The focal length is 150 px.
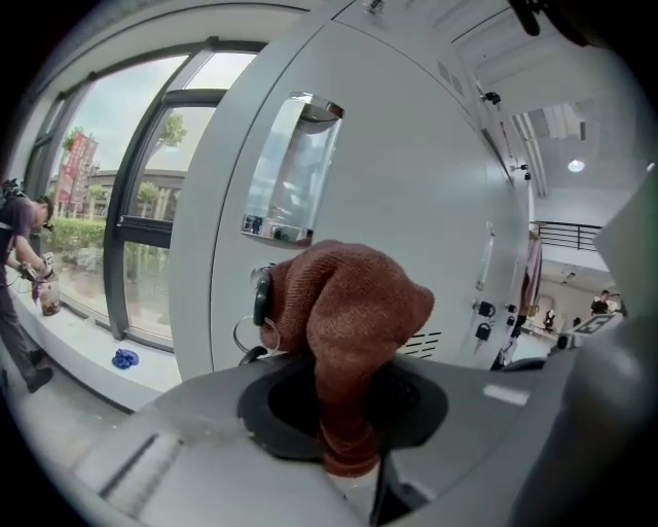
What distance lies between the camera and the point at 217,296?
0.087m

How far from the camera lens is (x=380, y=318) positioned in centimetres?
6.7

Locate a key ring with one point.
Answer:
(248, 332)

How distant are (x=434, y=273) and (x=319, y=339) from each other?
14.2 cm

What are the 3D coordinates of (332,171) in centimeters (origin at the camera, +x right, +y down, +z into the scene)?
(0.0, -6.7, 9.9)

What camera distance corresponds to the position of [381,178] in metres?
0.112

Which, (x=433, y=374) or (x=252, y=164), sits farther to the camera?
(x=252, y=164)

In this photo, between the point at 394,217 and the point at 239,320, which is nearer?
the point at 239,320

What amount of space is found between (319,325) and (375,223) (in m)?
0.086

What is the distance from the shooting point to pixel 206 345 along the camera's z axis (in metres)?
0.087

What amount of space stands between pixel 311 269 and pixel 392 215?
0.088 meters

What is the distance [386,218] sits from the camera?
0.389ft

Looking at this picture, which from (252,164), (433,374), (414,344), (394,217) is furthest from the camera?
(414,344)

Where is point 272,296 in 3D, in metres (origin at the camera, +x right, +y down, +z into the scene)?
(-0.030, 0.015, 0.075)

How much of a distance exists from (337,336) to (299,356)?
3.1 cm

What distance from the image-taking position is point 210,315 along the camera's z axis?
0.285ft

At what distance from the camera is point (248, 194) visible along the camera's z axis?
0.084m

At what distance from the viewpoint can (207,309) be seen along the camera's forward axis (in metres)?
0.086
